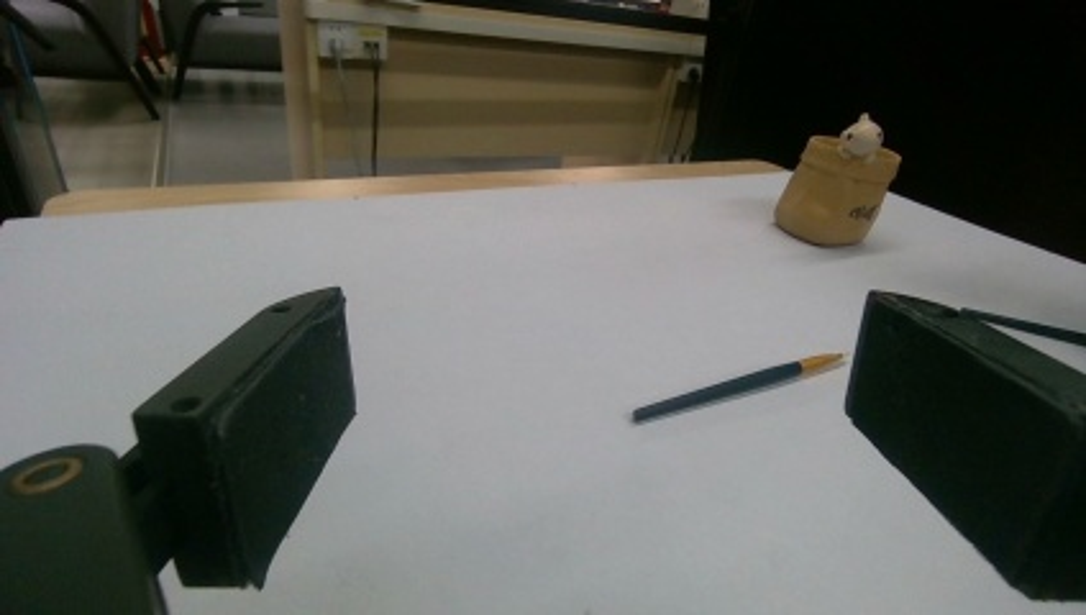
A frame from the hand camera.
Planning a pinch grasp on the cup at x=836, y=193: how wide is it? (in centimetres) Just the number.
7.4
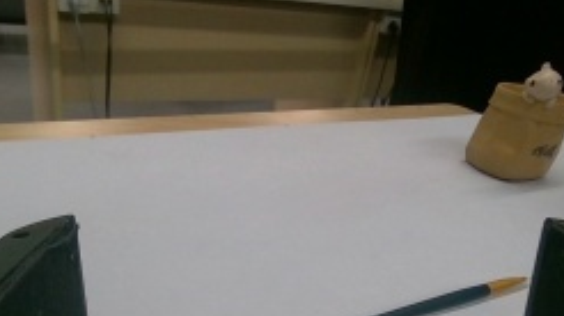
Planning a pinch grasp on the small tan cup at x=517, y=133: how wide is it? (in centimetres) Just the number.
7.2
